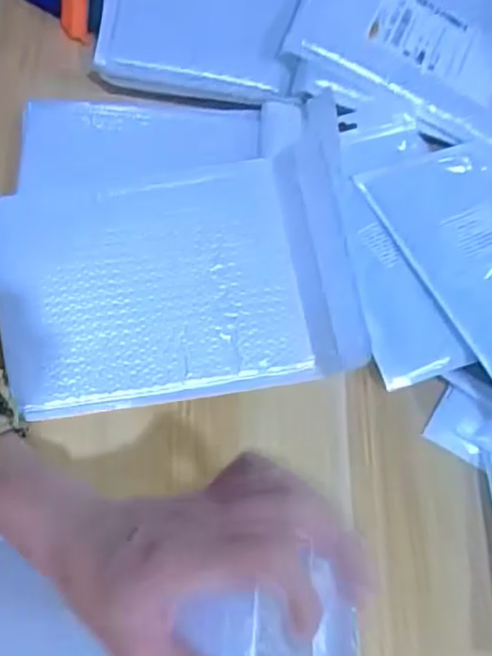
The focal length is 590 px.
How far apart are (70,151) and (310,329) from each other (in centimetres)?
23.4

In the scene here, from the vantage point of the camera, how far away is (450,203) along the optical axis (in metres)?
0.546

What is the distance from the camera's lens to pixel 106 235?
451mm

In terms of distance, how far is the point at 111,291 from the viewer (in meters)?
0.435

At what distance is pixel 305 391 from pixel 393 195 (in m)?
0.193

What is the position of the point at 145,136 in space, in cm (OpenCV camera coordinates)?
(-9.0, -14.7, 49.5)

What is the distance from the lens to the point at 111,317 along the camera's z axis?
0.430m

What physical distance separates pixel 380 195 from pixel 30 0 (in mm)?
360

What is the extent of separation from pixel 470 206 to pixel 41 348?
1.182ft

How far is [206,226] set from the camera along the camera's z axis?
1.554ft

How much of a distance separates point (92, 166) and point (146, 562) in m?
0.340

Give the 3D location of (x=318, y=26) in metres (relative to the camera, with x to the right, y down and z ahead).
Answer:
(0.043, -0.239, 0.566)

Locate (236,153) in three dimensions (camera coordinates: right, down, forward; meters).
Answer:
(-0.019, -0.130, 0.502)

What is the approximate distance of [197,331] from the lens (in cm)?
44.5

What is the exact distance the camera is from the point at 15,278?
16.48 inches

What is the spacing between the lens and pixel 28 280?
421 millimetres

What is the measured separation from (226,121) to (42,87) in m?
0.163

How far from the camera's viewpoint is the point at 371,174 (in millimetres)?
554
